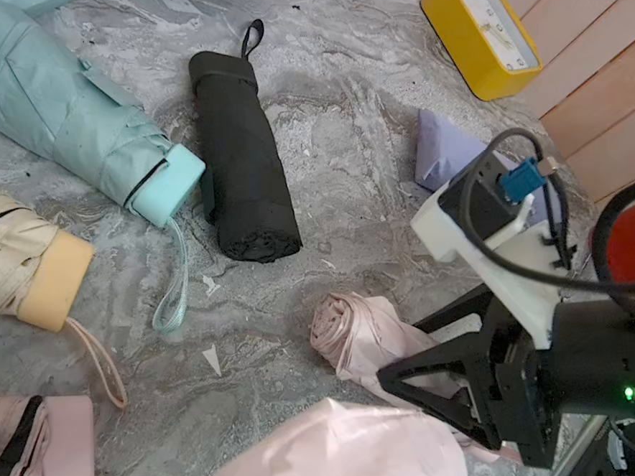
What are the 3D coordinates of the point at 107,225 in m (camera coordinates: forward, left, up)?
(0.306, 0.137, 0.007)

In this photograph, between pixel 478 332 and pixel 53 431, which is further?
pixel 478 332

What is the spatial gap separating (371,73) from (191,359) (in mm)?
345

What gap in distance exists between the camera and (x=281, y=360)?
0.324m

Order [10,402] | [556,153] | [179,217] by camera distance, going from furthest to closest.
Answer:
[556,153] > [179,217] > [10,402]

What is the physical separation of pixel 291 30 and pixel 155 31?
13.9cm

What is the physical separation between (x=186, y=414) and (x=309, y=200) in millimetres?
191

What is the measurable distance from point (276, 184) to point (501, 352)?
0.579 ft

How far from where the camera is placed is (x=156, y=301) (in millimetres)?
299

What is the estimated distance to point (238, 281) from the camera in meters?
0.335

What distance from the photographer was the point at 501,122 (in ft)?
1.982

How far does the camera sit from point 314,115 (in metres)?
0.448

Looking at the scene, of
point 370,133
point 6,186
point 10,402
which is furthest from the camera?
point 370,133

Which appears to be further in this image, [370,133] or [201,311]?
[370,133]

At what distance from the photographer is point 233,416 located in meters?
0.291

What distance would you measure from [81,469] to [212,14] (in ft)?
1.193

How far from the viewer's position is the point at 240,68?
0.387 m

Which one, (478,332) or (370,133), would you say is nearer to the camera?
(478,332)

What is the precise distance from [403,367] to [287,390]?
0.256 ft

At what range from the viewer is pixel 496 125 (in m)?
0.597

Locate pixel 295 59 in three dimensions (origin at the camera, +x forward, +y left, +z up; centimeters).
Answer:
(47.0, 2.3, 15.3)

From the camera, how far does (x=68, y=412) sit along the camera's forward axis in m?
0.225

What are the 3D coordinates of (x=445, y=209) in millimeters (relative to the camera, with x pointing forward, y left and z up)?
(245, -61, 12)
